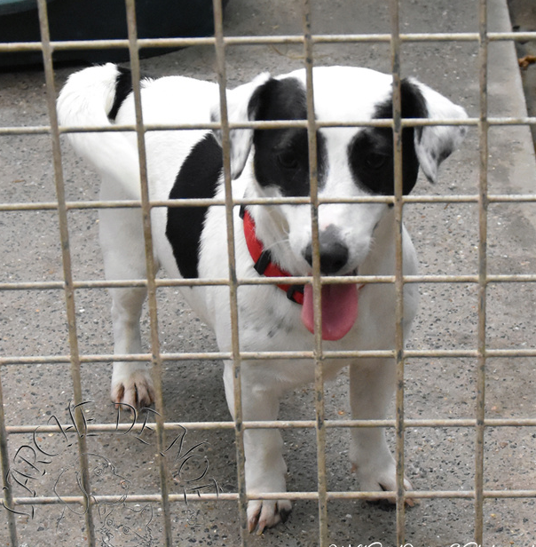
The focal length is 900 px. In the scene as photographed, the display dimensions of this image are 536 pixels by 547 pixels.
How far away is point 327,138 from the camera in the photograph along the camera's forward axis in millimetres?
2184

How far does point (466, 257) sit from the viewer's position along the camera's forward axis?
3972 mm

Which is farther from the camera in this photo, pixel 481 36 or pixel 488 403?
pixel 488 403

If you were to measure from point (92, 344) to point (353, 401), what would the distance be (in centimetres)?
123

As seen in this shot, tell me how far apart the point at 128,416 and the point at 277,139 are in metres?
1.39

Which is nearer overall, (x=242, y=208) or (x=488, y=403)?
(x=242, y=208)

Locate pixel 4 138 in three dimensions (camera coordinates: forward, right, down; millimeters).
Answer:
(5004, -1456, -744)

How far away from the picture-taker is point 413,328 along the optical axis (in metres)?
3.60

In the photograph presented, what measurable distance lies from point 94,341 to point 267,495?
1586 millimetres

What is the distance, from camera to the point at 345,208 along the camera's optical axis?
2.12 m

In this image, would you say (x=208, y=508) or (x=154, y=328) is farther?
(x=208, y=508)

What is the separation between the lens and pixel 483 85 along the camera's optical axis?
1.70m

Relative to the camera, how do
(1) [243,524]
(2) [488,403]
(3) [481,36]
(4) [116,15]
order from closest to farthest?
(3) [481,36]
(1) [243,524]
(2) [488,403]
(4) [116,15]

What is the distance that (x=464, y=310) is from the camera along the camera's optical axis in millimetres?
3705

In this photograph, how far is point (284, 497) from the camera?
2.10 metres

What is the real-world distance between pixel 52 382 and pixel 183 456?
2.08 feet

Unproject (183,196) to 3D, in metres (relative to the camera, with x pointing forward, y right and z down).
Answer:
(2.87, -0.27, -0.24)

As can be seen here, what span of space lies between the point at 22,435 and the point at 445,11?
4.36 m

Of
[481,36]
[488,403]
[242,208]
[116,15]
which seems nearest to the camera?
[481,36]

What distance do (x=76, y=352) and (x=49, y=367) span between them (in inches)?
59.1

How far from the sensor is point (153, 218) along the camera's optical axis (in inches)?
121

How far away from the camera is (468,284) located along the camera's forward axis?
12.7 ft

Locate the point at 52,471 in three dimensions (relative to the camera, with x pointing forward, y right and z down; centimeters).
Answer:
(294, -70, 64)
